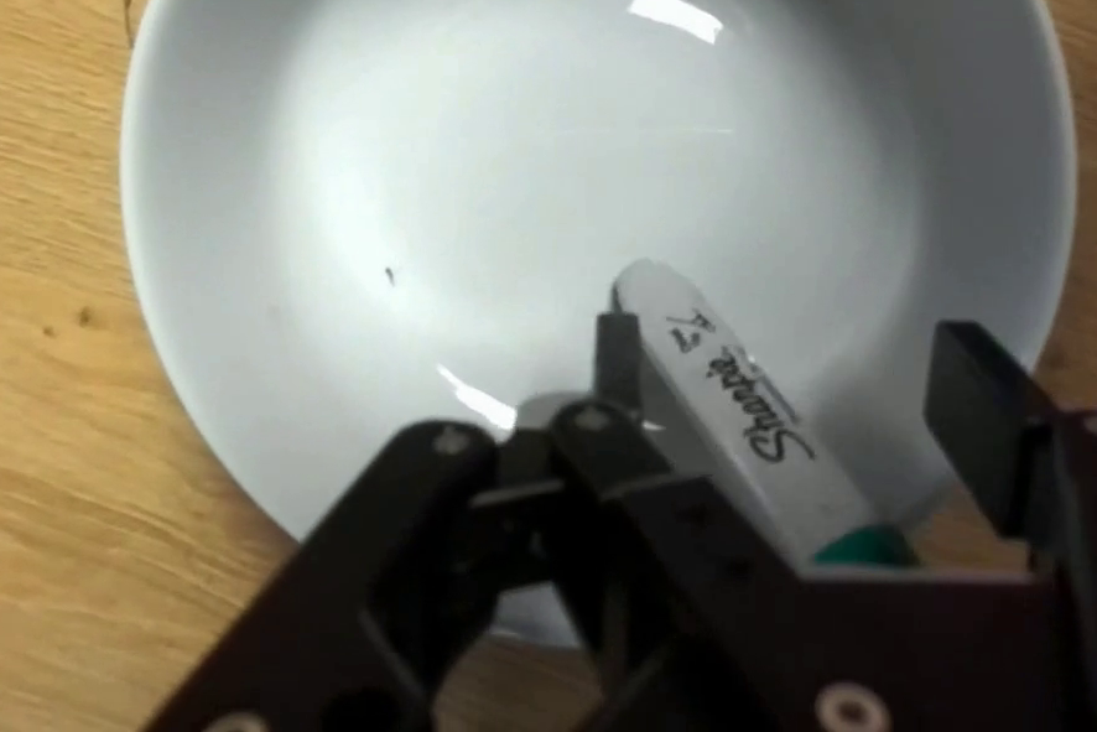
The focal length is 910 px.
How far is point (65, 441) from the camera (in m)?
0.24
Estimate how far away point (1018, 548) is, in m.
0.25
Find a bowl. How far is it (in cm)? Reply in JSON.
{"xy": [533, 61], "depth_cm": 22.9}
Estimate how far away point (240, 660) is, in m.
0.08
